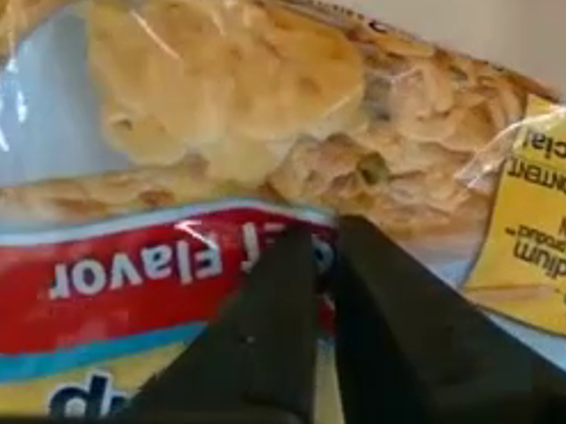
- From the camera, how far is the noodle packet at 262,120 in mm? Leave out the unit.
= 103
- From the camera, how far is pixel 154,363 in mm? Leave out the unit.
= 101
- From the camera, how far is pixel 145,262 in mm? Leave out the unit.
= 101
- From the camera, how far is pixel 177,51 in mm? Leave out the unit.
= 100
- From the camera, how far is pixel 28,209 in mm? Leave out the unit.
= 97
- From the camera, how far is pixel 489,413 in mm? Leave out the unit.
= 59
